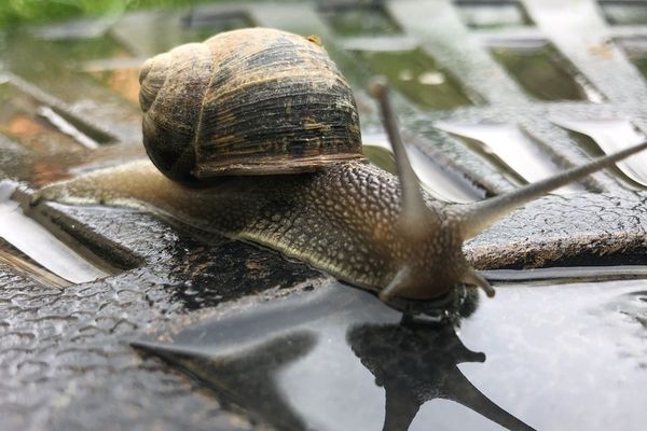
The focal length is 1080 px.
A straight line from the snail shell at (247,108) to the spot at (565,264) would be 4.8 centimeters long.
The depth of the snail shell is 15.0 centimeters.
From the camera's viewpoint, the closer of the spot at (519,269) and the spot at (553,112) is the spot at (519,269).
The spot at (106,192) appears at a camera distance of 16.3 centimeters.
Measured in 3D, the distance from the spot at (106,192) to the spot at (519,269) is 6.4 centimeters.
